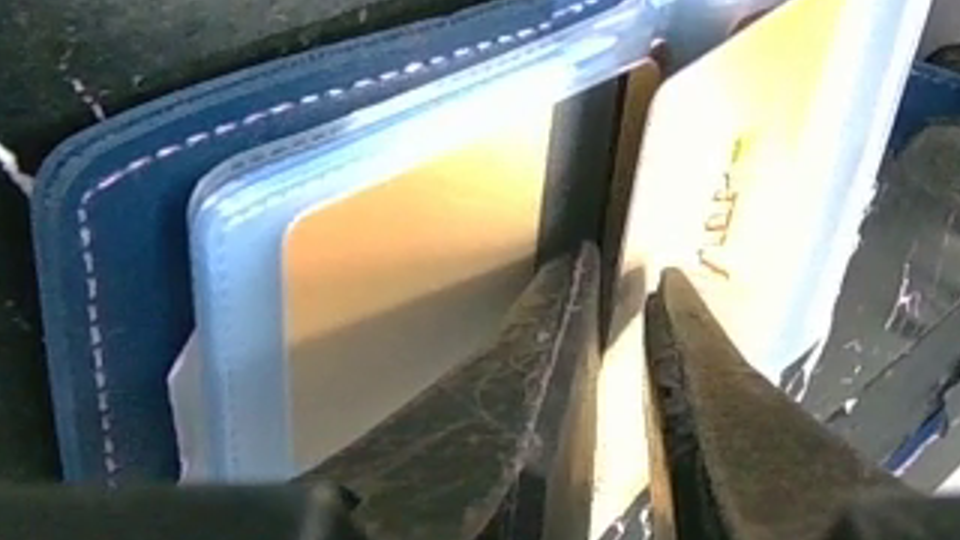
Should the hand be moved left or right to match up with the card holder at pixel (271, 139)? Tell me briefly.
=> left
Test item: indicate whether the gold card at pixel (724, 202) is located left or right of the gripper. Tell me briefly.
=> Confirmed: right.
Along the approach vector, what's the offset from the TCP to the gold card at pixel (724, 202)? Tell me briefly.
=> Approximately 2.1 cm.
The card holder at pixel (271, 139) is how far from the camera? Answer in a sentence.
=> I'd say 11.0 cm.
